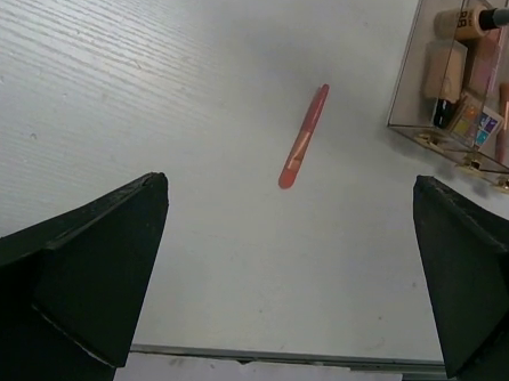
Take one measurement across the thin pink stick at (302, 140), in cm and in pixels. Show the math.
Physical size ≈ 10.7 cm
Endpoints: (283, 189), (324, 85)
Size in pixels = √((324 - 283)² + (189 - 85)²) = 112 px
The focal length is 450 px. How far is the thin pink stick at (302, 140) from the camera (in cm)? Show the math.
Depth = focal length · physical size / size in pixels = 450 · 10.7 / 112 = 43.0 cm
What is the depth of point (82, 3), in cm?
31.8
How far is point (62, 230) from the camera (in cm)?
9.3
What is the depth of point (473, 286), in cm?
9.6
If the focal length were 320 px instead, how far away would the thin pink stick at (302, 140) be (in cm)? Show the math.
Depth = focal length · physical size / size in pixels = 320 · 10.7 / 112 = 30.6 cm
